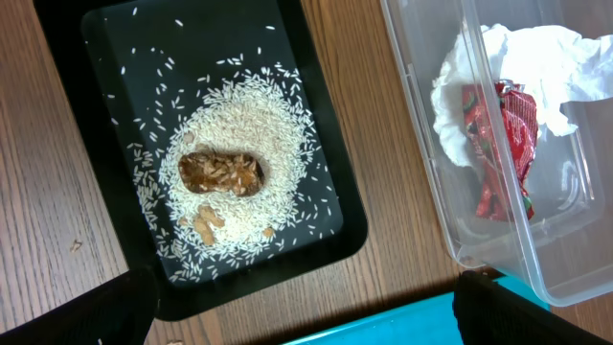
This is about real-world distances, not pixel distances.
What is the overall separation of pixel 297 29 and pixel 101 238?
0.806 feet

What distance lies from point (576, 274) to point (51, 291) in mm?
429

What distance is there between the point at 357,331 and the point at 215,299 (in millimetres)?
138

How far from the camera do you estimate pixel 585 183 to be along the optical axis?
335 millimetres

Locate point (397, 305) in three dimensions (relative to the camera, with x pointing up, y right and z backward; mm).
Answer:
(-132, 90, -310)

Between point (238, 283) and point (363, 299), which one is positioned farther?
point (363, 299)

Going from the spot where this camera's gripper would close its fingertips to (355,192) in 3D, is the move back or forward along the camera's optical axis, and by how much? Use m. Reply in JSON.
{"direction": "forward", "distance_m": 0.171}

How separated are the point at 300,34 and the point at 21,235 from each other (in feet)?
0.933

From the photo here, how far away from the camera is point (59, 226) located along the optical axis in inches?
10.05

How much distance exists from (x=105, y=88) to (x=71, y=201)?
3.88 inches

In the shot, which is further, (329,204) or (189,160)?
(329,204)

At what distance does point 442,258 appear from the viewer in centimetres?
31.8

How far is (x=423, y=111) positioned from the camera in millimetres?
304

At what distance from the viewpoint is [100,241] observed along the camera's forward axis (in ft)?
0.856

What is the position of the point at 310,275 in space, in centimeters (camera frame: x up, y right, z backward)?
(-9.6, 0.3, -29.4)

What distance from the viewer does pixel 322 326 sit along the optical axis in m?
0.297

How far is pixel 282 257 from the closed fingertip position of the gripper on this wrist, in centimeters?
19.6

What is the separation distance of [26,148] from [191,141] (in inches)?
5.08

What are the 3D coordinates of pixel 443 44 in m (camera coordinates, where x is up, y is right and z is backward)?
(0.112, 0.119, -0.268)

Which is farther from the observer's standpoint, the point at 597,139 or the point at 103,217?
the point at 597,139

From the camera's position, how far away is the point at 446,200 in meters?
0.312

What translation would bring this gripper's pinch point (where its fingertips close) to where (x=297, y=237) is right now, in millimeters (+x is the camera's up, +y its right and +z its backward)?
(-25, -8, -193)

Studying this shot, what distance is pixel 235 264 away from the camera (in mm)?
279

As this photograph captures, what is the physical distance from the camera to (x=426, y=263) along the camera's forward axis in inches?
12.39

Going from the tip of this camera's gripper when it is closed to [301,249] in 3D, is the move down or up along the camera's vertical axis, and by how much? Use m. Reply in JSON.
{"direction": "down", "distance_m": 0.037}
